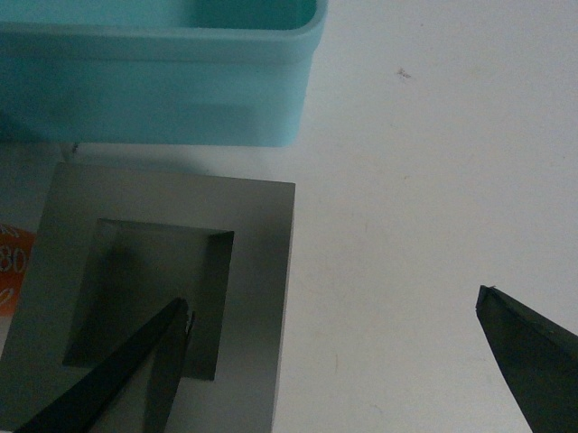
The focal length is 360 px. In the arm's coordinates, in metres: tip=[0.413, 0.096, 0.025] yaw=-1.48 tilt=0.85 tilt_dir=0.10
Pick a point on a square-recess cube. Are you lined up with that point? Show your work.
Square-recess cube: pixel (257, 271)
Going straight down, the gripper lands at: (303, 322)
Offset right in the image ≈ -0.020 m
Offset up in the image ≈ 0.014 m
Image right, in the arm's axes = (cos(yaw), sin(yaw)) = (cos(-1.48), sin(-1.48)) = (0.091, -0.996)
Image up, in the arm's axes = (-sin(yaw), cos(yaw)) = (0.996, 0.091)
Move = offset right · image right + offset up · image up = -0.020 · (0.091, -0.996) + 0.014 · (0.996, 0.091) = (0.012, 0.021) m
Target = tip + move = (0.413, 0.096) + (0.012, 0.021) = (0.425, 0.117) m
Length of the move = √(0.012² + 0.021²) = 0.024 m
Lined up (within 0.02 m)? 0.024 ≥ 0.02, so no
